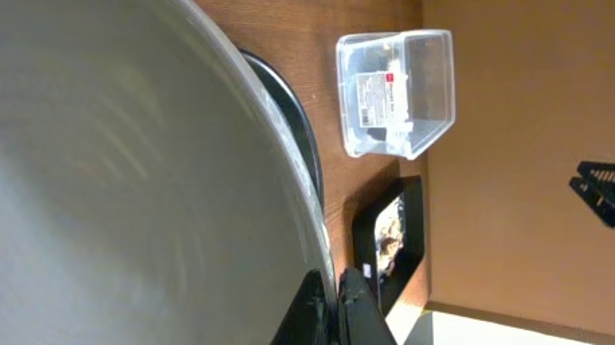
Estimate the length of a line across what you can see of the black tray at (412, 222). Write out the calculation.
True size: about 21.0 cm
Opposite edges: (386, 190), (391, 308)
Apparent size = sqrt((391 - 386)^2 + (308 - 190)^2) = 118 px
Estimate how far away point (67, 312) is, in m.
0.12
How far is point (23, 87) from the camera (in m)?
0.11
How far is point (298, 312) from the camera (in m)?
0.07
